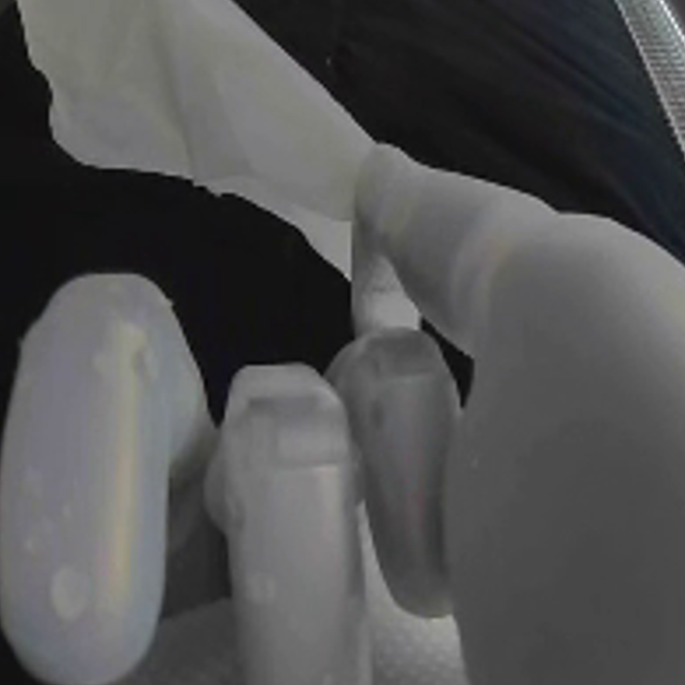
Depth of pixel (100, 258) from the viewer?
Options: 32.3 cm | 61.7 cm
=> 61.7 cm
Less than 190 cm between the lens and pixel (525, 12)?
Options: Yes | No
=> Yes
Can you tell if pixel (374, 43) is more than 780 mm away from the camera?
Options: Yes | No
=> Yes
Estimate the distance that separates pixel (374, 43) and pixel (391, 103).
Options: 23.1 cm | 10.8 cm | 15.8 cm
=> 15.8 cm
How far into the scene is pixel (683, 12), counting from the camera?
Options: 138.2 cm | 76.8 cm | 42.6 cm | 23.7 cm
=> 138.2 cm
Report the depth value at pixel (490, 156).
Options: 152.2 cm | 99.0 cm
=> 99.0 cm
